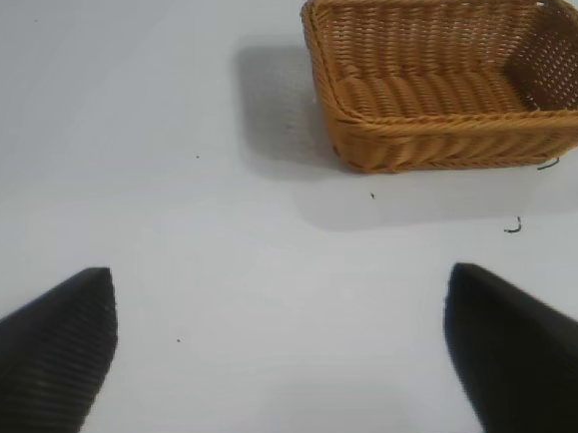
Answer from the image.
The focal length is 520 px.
For pixel [163, 41] versus pixel [533, 191], the deeper object is pixel [163, 41].
Checking pixel [398, 345] against pixel [98, 174], the farther from the camera turns out to be pixel [98, 174].
Pixel [485, 203] sits 0.46 m from the camera.
distance from pixel [454, 91] to pixel [485, 203] is roughly 0.14 m
In camera coordinates, pixel [463, 142] has a depth of 0.43 m.
